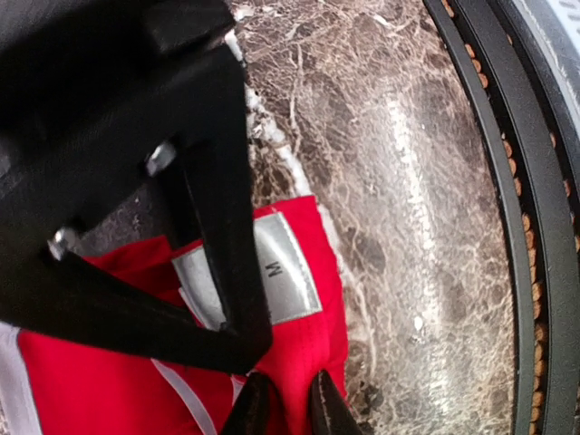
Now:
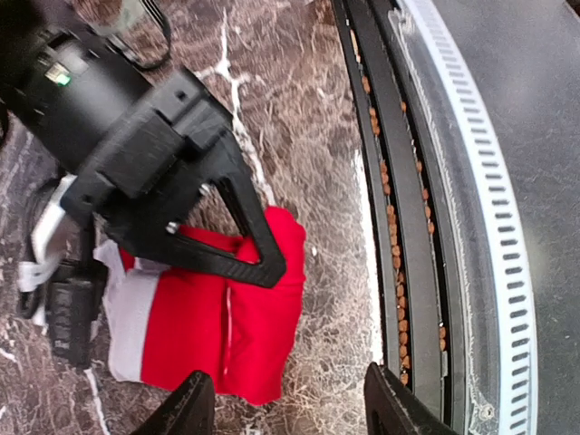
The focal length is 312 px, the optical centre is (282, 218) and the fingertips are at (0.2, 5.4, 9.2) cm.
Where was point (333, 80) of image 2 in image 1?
[397, 1]
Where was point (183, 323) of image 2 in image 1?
out of view
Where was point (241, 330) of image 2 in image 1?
out of view
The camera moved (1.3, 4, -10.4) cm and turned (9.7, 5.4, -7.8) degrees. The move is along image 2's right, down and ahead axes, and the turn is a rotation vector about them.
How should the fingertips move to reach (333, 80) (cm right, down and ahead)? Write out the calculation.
In image 1: (397, 1)
Lens distortion: too large to triangulate
Depth ~ 24.7 cm
Right of the camera ~ 4.4 cm
Down from the camera ~ -11.9 cm
Offset = (right, down, depth) - fingertips = (4.4, -11.9, 24.7) - (0.2, 5.4, 9.2) = (4.2, -17.3, 15.5) cm
Between the fingers? no
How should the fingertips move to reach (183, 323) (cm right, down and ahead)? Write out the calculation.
In image 1: out of view, so can't triangulate
Depth ~ 15.6 cm
Right of the camera ~ -5.3 cm
Down from the camera ~ 5.6 cm
Offset = (right, down, depth) - fingertips = (-5.3, 5.6, 15.6) - (0.2, 5.4, 9.2) = (-5.5, 0.2, 6.4) cm
Between the fingers? no
